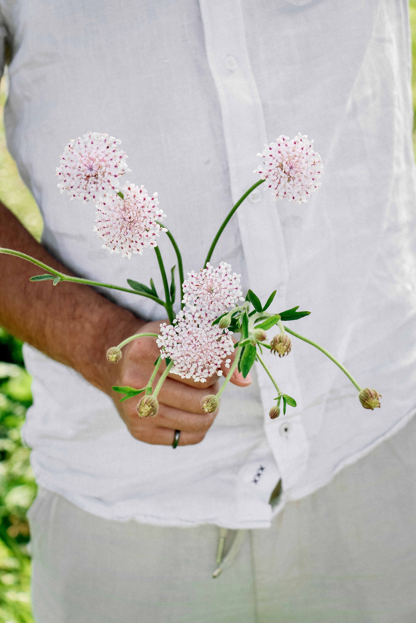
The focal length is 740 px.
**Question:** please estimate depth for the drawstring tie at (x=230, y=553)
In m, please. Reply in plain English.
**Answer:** Maybe 0.766 meters.

